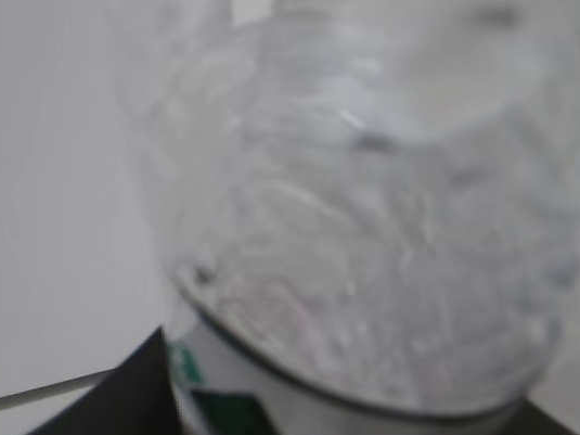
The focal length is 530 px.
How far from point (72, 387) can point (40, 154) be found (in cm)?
13.1

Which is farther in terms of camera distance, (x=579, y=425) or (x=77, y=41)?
(x=77, y=41)

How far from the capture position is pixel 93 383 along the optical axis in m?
0.316

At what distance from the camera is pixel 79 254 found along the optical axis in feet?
1.021

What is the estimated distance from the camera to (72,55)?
308 millimetres

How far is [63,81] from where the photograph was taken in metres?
0.305

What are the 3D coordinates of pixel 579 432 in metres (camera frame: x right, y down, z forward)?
(0.109, 0.080, 0.205)

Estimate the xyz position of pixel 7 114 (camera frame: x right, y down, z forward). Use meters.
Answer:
(-0.151, -0.055, 0.287)

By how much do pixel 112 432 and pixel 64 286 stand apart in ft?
0.835

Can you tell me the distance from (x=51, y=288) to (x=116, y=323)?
44mm

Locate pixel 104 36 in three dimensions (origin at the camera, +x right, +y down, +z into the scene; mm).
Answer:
(-111, -109, 319)

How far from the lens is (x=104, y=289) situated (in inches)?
12.61

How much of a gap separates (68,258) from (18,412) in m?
0.083

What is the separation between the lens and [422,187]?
0.906 feet

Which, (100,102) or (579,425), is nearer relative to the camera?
(579,425)

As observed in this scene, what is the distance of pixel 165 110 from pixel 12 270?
0.393 ft

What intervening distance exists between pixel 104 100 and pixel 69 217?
72 mm

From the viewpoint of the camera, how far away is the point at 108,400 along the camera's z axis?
0.266ft

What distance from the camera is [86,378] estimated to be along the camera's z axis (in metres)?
0.313

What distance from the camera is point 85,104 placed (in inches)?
12.33
